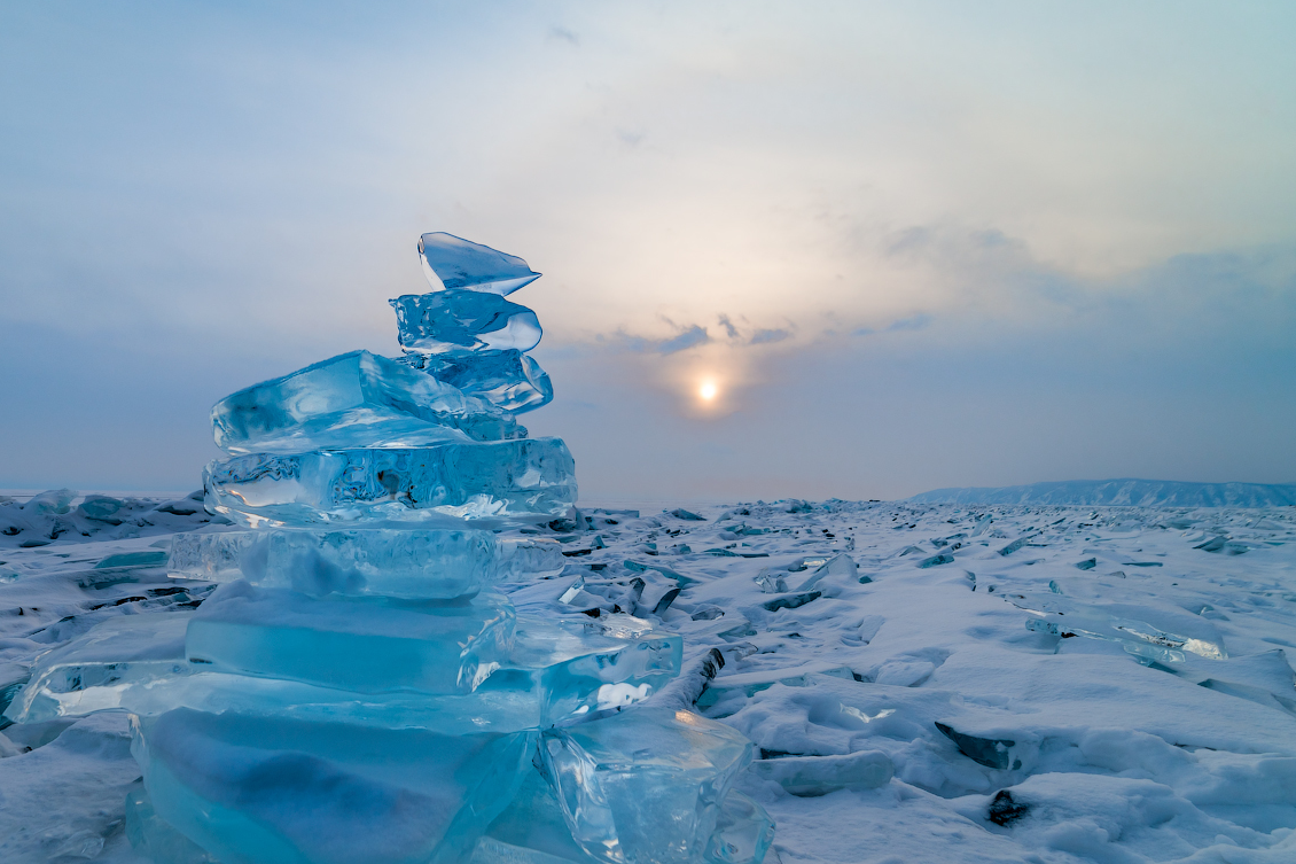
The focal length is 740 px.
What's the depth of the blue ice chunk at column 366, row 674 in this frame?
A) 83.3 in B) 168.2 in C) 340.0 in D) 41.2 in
D) 41.2 in
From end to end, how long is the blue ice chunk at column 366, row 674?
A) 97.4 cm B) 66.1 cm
A) 97.4 cm
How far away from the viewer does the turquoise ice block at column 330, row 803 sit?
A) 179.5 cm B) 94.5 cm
B) 94.5 cm
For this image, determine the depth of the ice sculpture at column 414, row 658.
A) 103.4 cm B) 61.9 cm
A) 103.4 cm
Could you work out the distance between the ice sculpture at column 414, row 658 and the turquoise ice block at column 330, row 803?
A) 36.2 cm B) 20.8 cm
B) 20.8 cm
